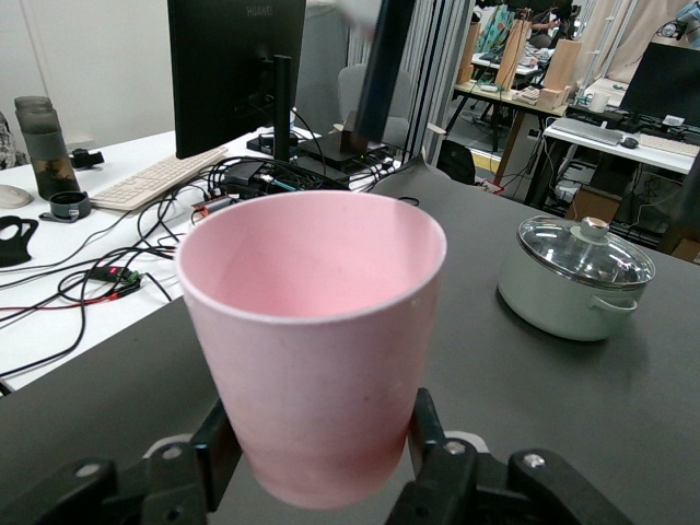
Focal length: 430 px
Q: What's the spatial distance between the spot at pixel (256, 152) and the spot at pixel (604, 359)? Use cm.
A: Approx. 108.6 centimeters.
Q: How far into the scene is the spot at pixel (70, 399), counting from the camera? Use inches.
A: Approx. 21.6 inches.
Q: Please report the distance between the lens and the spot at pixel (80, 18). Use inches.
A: Approx. 76.6 inches.
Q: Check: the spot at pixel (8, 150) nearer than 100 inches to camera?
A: Yes.
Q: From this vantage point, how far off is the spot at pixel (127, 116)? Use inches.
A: Approx. 90.5 inches.
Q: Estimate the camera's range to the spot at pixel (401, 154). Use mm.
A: Approx. 1385 millimeters.
